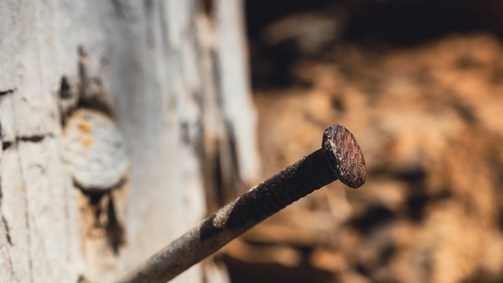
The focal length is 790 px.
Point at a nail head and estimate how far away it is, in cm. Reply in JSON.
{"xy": [344, 155], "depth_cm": 11.7}
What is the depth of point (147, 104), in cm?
16.3
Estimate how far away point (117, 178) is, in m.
0.15
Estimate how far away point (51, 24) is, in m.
0.14
